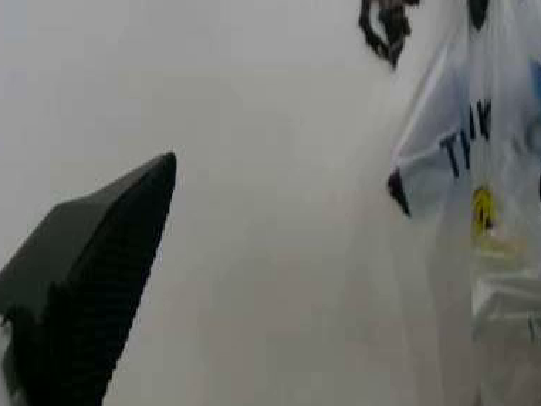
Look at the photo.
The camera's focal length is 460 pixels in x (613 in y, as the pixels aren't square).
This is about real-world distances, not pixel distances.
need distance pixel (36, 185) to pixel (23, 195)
1.3 centimeters
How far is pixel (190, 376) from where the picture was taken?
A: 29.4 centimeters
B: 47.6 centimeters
B: 47.6 centimeters
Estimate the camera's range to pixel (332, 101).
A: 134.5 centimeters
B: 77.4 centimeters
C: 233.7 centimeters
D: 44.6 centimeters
D: 44.6 centimeters
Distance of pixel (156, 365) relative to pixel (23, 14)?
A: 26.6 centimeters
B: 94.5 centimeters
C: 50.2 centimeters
A: 26.6 centimeters
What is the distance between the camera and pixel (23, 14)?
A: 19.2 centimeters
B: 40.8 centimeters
B: 40.8 centimeters
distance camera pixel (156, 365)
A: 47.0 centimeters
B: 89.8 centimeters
A: 47.0 centimeters
